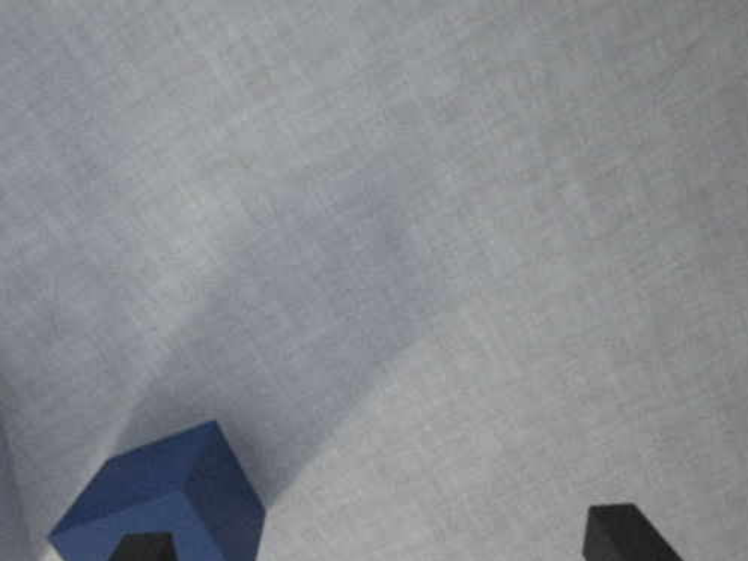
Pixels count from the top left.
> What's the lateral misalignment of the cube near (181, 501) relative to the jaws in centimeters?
5.9 centimetres to the left.
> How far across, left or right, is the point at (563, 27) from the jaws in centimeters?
6.2 centimetres to the right.
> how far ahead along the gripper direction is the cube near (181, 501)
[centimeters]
5.2 centimetres.
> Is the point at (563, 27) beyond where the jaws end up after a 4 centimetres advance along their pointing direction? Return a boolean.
True
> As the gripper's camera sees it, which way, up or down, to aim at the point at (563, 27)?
Up.
